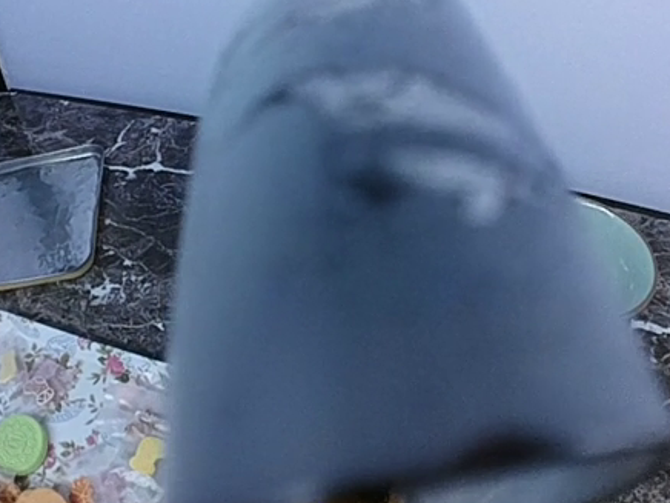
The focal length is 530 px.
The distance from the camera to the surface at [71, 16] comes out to 55 centimetres.
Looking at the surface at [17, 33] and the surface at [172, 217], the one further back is the surface at [17, 33].
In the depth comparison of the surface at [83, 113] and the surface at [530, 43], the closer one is the surface at [530, 43].
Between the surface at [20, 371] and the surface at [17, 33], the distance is 51 centimetres.
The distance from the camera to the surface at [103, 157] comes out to 52 centimetres.
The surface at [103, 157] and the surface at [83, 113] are 12 centimetres apart.
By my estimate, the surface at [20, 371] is 34 centimetres from the camera.
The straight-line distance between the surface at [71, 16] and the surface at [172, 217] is 33 centimetres.
